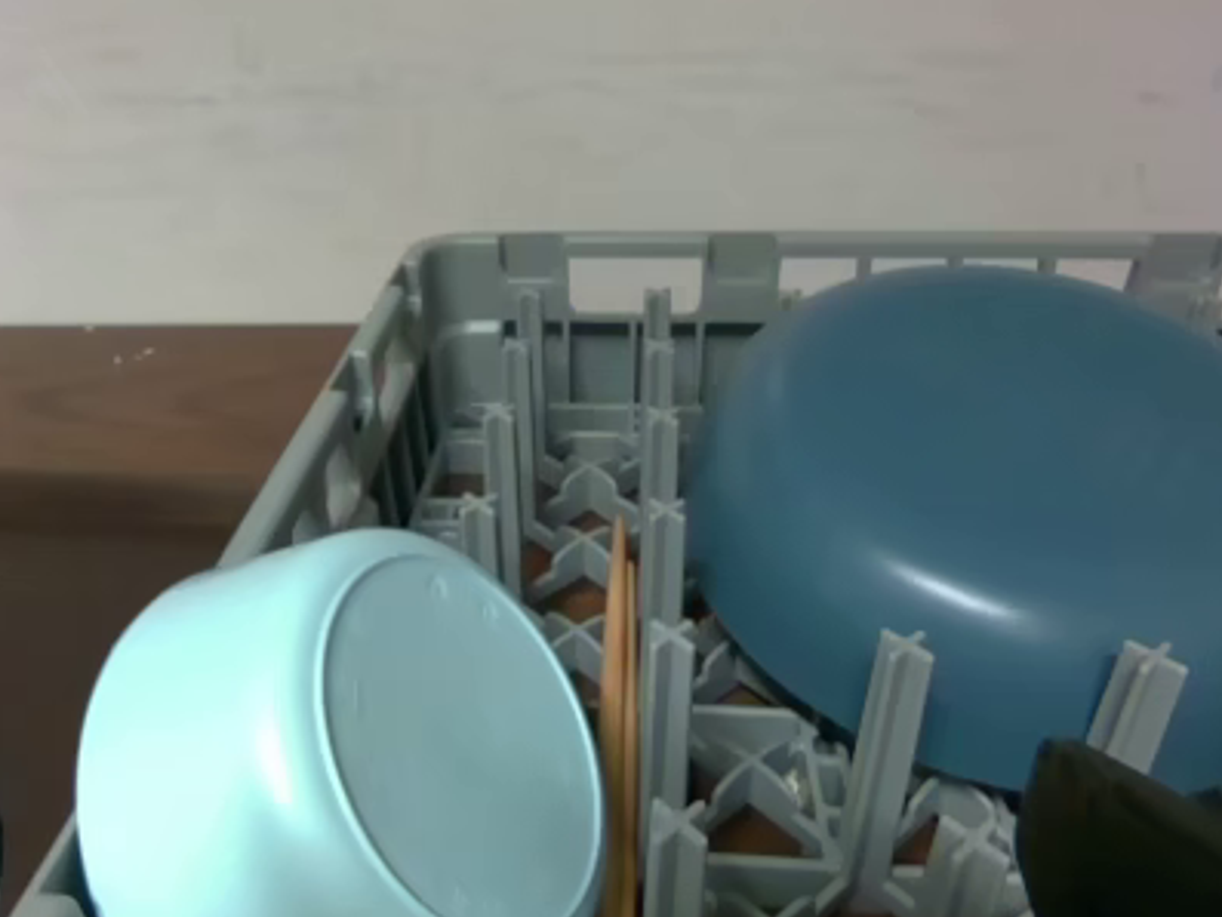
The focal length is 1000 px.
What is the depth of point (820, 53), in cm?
52.9
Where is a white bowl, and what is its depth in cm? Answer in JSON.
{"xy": [340, 780], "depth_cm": 17.1}
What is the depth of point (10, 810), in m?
0.303
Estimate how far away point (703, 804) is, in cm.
27.8
